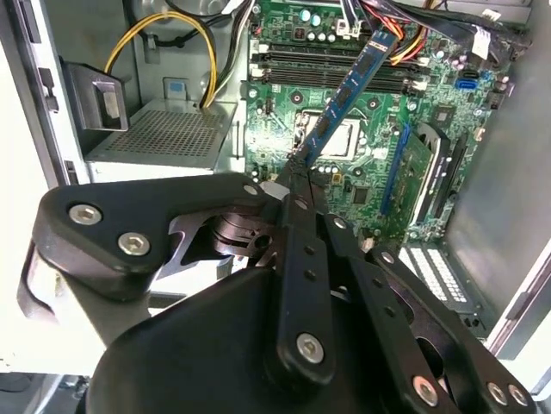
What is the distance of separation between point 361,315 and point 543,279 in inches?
9.35

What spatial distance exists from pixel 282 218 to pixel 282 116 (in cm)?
25.1

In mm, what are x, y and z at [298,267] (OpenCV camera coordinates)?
(6, 15, 84)

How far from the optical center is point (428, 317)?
99 mm

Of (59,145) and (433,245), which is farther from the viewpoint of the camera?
(433,245)

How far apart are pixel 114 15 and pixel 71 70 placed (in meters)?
0.119

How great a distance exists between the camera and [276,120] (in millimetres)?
345

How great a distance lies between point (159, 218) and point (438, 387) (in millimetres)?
71

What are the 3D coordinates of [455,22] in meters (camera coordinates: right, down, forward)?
(0.125, -0.125, 0.232)

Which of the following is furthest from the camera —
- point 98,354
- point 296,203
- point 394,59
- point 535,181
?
point 535,181

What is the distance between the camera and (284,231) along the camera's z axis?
0.325 feet

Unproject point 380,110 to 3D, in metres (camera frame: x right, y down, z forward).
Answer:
(0.105, -0.093, 0.337)

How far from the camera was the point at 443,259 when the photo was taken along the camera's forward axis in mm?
397

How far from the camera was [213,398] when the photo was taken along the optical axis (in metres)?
0.054

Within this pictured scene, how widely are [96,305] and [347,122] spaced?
30.9 centimetres

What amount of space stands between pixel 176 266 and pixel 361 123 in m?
0.288

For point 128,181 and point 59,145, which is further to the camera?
point 59,145

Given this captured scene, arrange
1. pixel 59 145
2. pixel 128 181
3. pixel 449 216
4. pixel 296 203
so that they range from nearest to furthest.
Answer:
pixel 128 181
pixel 296 203
pixel 59 145
pixel 449 216

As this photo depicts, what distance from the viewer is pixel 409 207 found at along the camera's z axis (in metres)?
0.320

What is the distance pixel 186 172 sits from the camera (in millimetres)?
220

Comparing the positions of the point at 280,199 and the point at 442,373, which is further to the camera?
the point at 280,199

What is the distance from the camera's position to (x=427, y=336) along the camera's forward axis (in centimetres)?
9.8

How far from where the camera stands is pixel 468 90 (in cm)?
32.1
